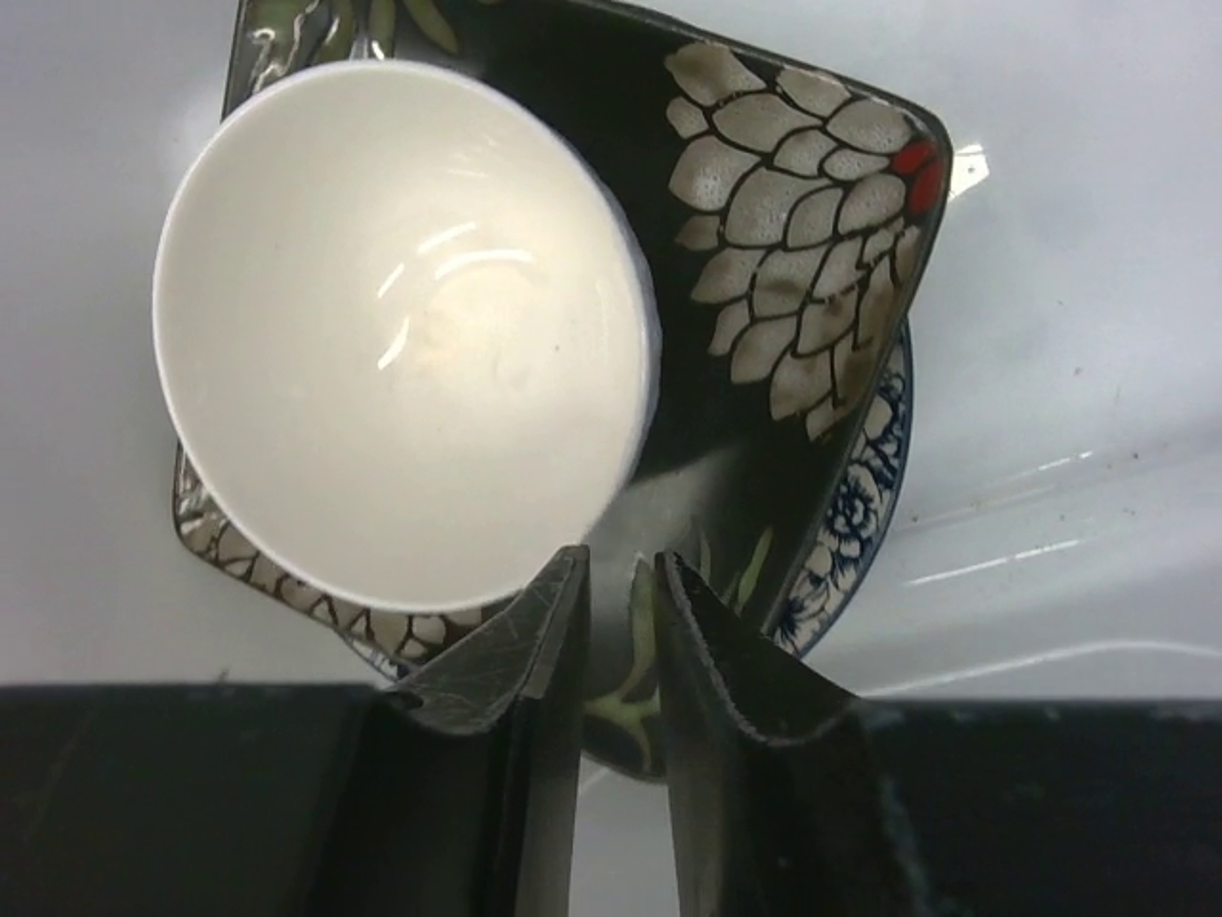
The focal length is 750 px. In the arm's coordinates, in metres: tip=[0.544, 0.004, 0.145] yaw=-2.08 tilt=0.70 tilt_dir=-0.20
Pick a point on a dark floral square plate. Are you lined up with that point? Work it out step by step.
Dark floral square plate: at (778, 186)
Going straight down, the gripper lands at: (681, 484)
Error right in the image ≈ 0.025 m
Error up in the image ≈ 0.079 m
Image right, in the arm's axes = (cos(yaw), sin(yaw)) = (cos(-2.08), sin(-2.08)) = (-0.487, -0.873)
Image up, in the arm's axes = (-sin(yaw), cos(yaw)) = (0.873, -0.487)
Move = error right × image right + error up × image up = 0.025 × (-0.487, -0.873) + 0.079 × (0.873, -0.487) = (0.057, -0.060) m
Target = tip + move = (0.544, 0.004) + (0.057, -0.060) = (0.601, -0.056) m
Length of the move = √(0.057² + (-0.060)²) = 0.083 m
Lined up (within 0.02 m)? 0.083 ≥ 0.02, so no
